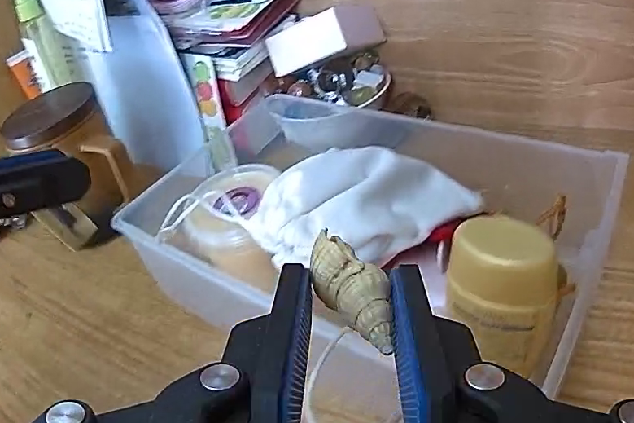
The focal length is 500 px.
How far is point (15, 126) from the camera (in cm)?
33.2
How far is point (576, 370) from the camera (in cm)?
22.9
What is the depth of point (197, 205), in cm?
29.6
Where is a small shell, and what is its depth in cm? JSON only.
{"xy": [350, 287], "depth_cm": 11.6}
